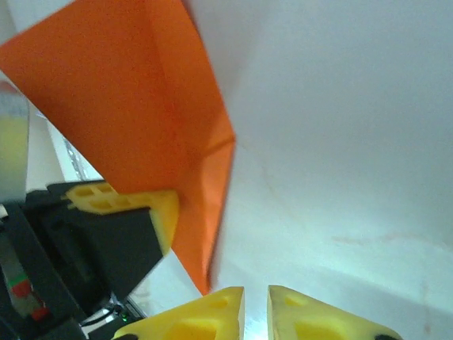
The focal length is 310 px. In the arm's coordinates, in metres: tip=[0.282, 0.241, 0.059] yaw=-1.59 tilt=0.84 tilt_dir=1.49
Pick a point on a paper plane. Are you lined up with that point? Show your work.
Paper plane: pixel (135, 119)
Spot straight below the gripper: (346, 242)
Gap right in the image ≈ -0.118 m
Gap up in the image ≈ 0.035 m
Image right, in the arm's axes = (cos(yaw), sin(yaw)) = (cos(-1.59), sin(-1.59)) = (-0.019, -1.000)
Image up, in the arm's axes = (-sin(yaw), cos(yaw)) = (1.000, -0.019)
Move = gap right × image right + gap up × image up = -0.118 × (-0.019, -1.000) + 0.035 × (1.000, -0.019) = (0.037, 0.117) m
New position = tip + move = (0.282, 0.241) + (0.037, 0.117) = (0.319, 0.358) m
Length of the move = √(0.037² + 0.117²) = 0.123 m
Lined up (within 0.02 m)? 0.123 ≥ 0.02, so no
